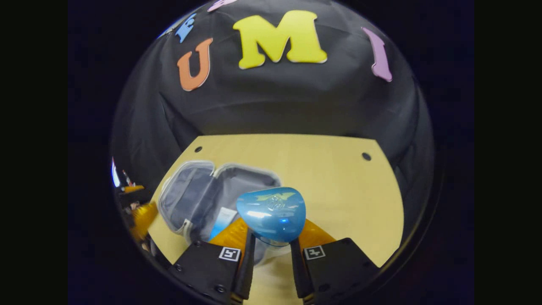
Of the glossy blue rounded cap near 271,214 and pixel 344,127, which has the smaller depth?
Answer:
The glossy blue rounded cap near 271,214.
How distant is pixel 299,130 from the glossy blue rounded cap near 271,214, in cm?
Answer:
60.5 cm.
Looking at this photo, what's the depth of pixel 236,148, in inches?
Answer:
22.6 in.
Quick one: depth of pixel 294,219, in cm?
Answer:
9.2 cm.
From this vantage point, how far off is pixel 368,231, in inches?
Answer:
10.1 in.
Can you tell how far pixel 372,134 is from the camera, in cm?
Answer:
56.6 cm.
